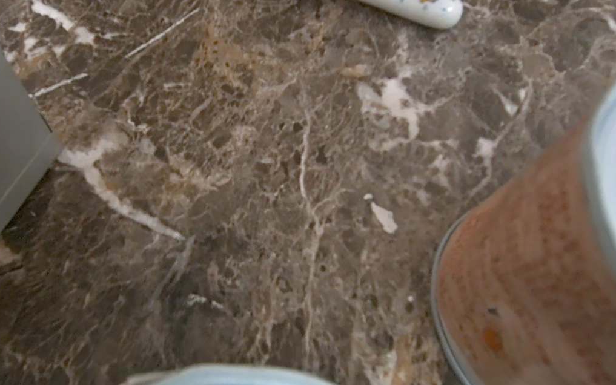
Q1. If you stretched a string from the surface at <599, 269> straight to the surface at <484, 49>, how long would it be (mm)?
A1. 129 mm

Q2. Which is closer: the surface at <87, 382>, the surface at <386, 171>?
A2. The surface at <87, 382>

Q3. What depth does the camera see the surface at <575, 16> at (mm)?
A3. 204 mm

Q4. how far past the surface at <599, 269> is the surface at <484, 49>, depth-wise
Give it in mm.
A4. 108 mm

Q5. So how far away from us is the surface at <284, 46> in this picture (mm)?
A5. 171 mm

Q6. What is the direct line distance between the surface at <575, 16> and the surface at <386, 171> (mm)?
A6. 119 mm

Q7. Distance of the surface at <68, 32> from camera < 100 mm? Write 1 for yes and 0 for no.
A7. 0

